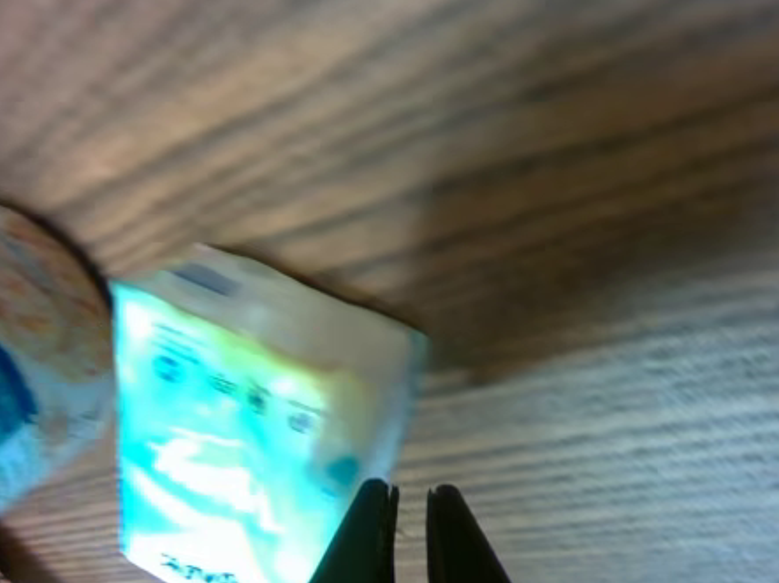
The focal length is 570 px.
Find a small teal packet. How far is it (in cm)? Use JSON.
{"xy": [266, 373], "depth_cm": 9.5}
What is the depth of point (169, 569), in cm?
11.5
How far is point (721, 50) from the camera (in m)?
0.08
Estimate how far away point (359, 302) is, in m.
0.11
